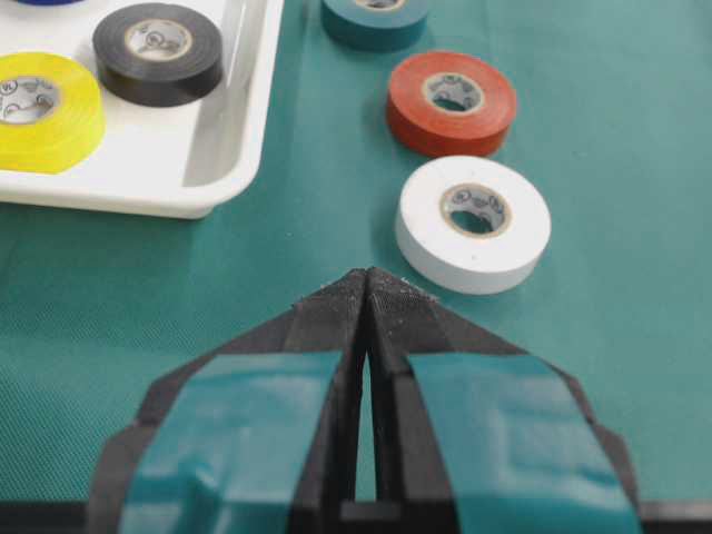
How far off is the spot at (x=366, y=248) from the white roll @ (x=423, y=228)? Use inches.
=> 1.1
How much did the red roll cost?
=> Can't tell from the photo.
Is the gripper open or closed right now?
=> The gripper is closed, with its fingertips touching.
The spot at (x=227, y=122) is how far from the camera? Use inches.
=> 11.9
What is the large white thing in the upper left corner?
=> A white tray.
how far away is the white roll @ (x=423, y=228) from the camera in this shot
Use inches.
=> 10.4
Estimate how far from the lens the spot at (x=366, y=248) is. Use inches.
=> 11.0
